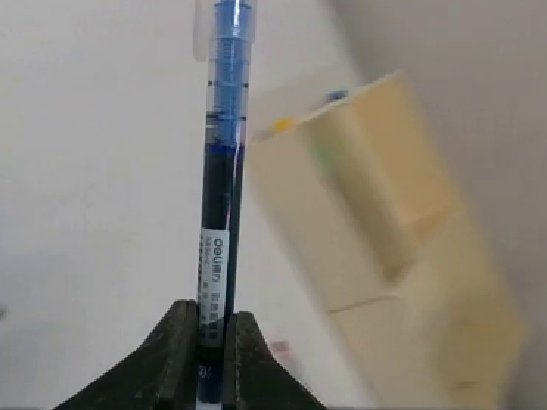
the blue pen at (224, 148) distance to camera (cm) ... 13.3
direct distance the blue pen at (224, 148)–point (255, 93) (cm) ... 47.2
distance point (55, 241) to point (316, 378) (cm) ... 26.3
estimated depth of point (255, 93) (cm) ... 59.5
